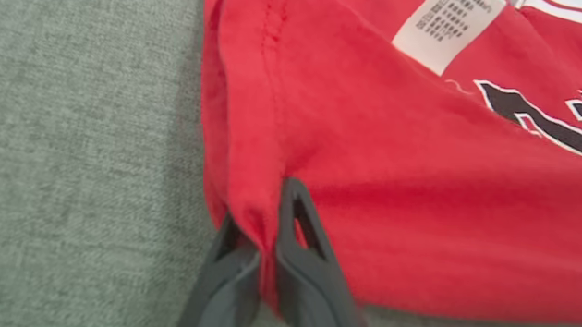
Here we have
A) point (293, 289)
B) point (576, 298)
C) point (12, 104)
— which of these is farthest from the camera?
point (576, 298)

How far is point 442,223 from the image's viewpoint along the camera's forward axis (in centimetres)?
13.7

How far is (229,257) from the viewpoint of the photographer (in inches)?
3.10

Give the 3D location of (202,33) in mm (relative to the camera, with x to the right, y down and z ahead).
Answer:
(-31, -44, 151)

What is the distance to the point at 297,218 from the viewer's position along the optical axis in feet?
0.302

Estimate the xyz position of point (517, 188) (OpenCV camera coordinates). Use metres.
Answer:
(0.074, 0.008, 0.152)

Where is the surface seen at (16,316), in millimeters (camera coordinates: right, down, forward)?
(-54, 30, 85)

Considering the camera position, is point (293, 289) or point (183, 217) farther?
point (183, 217)

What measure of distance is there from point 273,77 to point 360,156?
3.6cm

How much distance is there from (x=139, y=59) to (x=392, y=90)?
0.084 m

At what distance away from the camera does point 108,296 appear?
95 millimetres

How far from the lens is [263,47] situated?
0.146 m

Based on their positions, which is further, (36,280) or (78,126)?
(78,126)

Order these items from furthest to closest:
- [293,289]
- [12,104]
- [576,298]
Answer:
1. [576,298]
2. [12,104]
3. [293,289]

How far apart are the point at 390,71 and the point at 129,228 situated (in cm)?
10.4

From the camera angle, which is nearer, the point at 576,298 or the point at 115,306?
the point at 115,306

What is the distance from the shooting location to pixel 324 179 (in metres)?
0.123

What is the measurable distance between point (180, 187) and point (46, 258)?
0.116ft

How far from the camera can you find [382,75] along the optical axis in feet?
0.527

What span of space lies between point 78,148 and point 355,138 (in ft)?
0.259

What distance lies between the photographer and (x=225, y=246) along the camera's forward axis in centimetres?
8.2

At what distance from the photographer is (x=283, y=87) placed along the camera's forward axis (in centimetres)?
13.9
